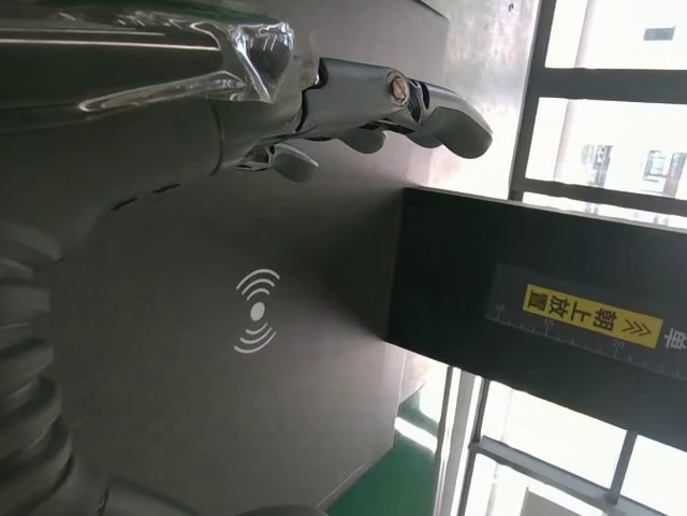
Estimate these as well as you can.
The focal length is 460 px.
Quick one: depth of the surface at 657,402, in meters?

around 0.275 m

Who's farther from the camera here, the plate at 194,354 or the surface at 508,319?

the surface at 508,319

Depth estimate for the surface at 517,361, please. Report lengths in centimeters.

around 33.0 cm

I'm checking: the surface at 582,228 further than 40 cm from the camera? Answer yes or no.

no

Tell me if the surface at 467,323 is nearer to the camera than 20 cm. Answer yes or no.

no

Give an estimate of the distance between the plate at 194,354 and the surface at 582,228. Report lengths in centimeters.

around 24.6 cm

